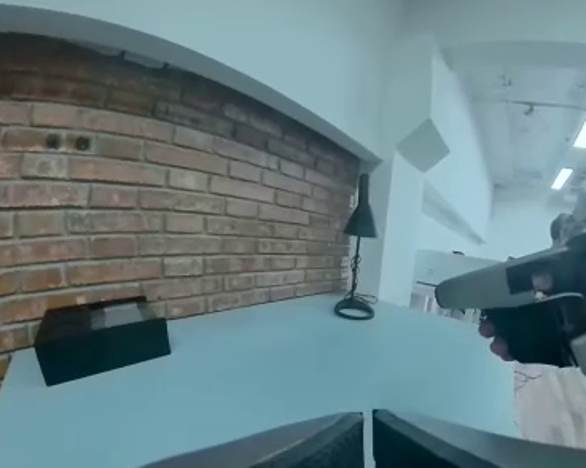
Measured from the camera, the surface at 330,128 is 36 in away.
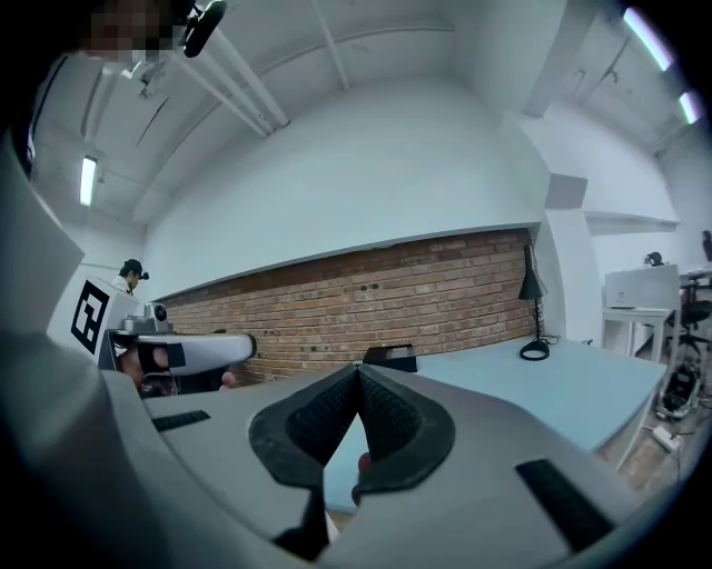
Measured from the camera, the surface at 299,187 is 40 in away.
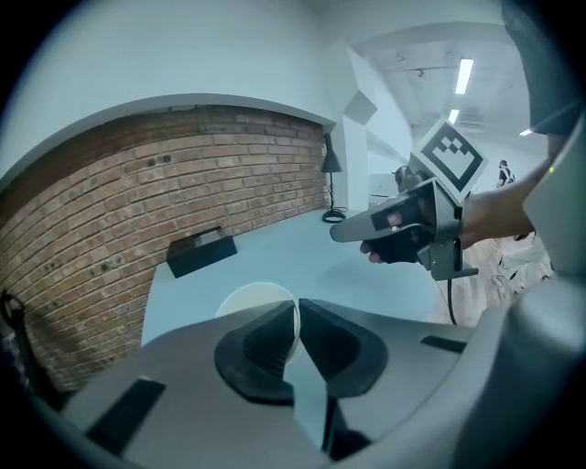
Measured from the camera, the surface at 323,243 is 22 in away.
